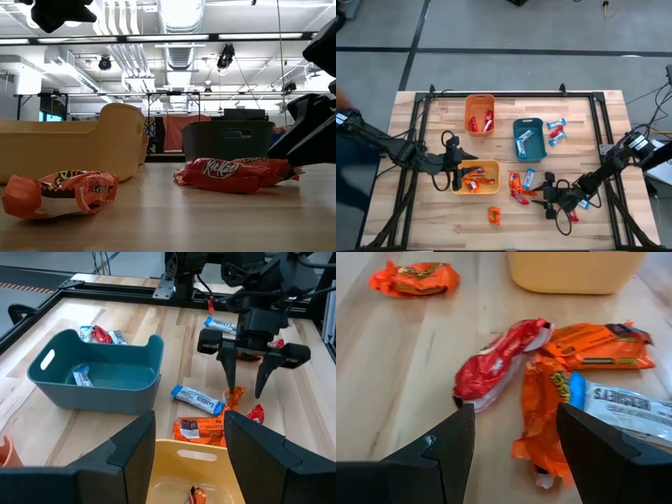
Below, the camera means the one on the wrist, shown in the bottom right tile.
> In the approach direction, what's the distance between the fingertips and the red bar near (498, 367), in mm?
36mm
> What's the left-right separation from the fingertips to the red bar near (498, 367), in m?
left by 0.012m
